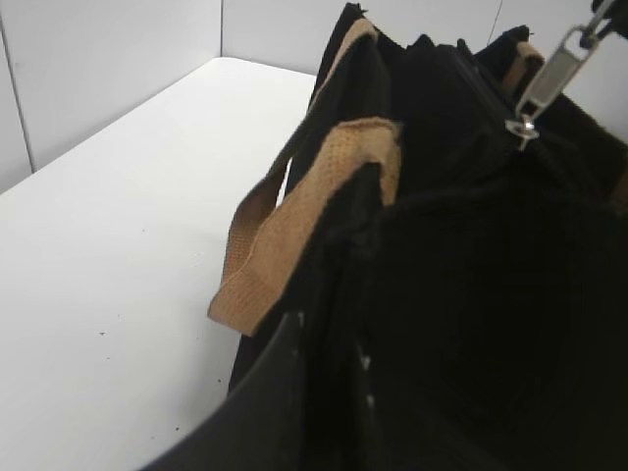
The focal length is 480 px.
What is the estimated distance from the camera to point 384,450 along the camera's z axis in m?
0.064

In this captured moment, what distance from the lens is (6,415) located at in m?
0.242

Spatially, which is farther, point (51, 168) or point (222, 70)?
point (222, 70)

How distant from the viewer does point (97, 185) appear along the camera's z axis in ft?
1.353

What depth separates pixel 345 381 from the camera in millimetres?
85

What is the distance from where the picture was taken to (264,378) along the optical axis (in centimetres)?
8.3

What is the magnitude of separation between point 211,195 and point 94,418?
8.74 inches

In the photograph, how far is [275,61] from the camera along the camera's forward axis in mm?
770

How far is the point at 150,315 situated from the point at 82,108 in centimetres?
26.7

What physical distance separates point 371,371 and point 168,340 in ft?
0.786

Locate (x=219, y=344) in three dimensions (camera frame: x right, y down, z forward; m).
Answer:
(-0.061, 0.077, 0.303)

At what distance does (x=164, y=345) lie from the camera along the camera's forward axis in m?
0.294

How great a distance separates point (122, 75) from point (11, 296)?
0.305m

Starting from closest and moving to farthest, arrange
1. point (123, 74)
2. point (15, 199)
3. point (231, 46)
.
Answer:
point (15, 199), point (123, 74), point (231, 46)

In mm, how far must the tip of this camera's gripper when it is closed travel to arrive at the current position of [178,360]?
195

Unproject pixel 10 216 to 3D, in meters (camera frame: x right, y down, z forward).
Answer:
(-0.228, -0.004, 0.361)

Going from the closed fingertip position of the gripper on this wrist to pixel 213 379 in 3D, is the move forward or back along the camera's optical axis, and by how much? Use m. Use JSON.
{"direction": "forward", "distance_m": 0.162}

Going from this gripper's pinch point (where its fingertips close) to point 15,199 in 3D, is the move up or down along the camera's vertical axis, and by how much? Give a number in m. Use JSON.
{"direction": "up", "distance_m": 0.050}

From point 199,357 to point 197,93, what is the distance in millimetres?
404

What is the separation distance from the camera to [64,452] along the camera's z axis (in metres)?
0.234

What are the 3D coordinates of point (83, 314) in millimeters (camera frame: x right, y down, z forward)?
(-145, 58, 301)

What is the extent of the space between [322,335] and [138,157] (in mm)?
415

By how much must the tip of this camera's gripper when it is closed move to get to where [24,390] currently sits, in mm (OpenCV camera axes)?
(-156, 56, 134)

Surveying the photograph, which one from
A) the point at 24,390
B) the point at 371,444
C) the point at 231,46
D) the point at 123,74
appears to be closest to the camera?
the point at 371,444

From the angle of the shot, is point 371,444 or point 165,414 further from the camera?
point 165,414

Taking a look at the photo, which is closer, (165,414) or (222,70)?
(165,414)

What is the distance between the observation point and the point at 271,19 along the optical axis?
2.412 ft
